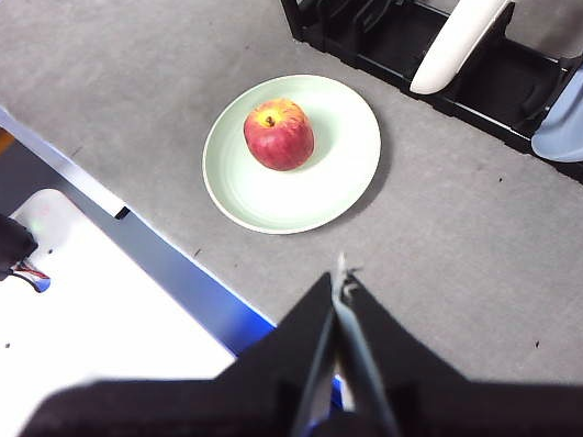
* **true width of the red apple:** 6.9 centimeters
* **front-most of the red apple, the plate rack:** The red apple
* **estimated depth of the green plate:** 55.0 centimeters
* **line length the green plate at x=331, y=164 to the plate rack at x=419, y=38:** 19.7 centimeters
